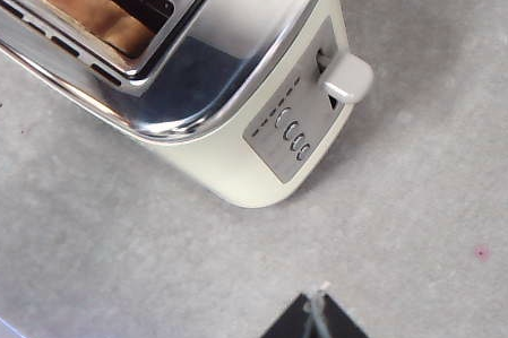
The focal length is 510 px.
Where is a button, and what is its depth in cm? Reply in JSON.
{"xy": [284, 114], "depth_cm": 29.9}
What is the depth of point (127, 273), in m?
0.431
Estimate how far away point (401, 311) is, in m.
0.389
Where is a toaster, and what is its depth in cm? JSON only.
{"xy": [204, 44], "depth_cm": 25.6}
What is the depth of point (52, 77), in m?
0.268
